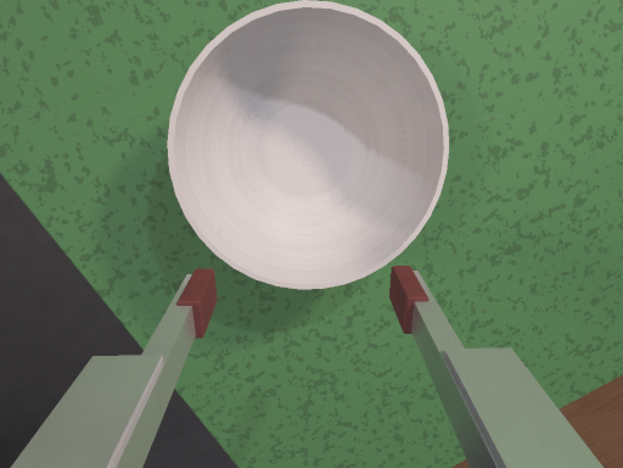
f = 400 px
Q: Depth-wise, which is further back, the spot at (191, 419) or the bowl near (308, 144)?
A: The spot at (191, 419).
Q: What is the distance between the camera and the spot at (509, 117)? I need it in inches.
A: 10.7 in.
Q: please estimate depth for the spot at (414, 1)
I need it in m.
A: 0.244 m.
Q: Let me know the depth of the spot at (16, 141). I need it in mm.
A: 239 mm.
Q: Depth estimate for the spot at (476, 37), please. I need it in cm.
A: 25.4 cm.
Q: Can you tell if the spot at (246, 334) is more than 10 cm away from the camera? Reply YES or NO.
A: YES.
